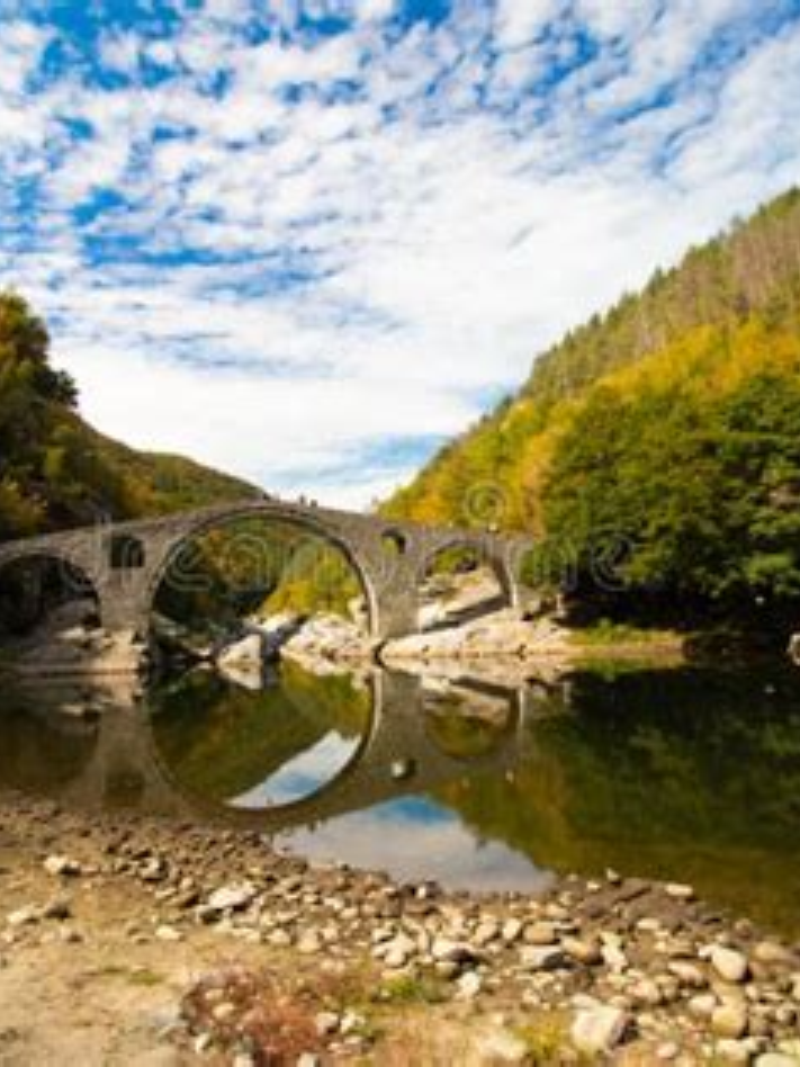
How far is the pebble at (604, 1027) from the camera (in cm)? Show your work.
Opposite edges: (569, 1027), (630, 1027)
Real size ~ 30.3 cm
Size in the image = 630 - 569 = 61 px
Focal length ~ 790 px
Depth = focal length * real size / size in the image = 790 * 30.3 / 61 = 392.4 cm
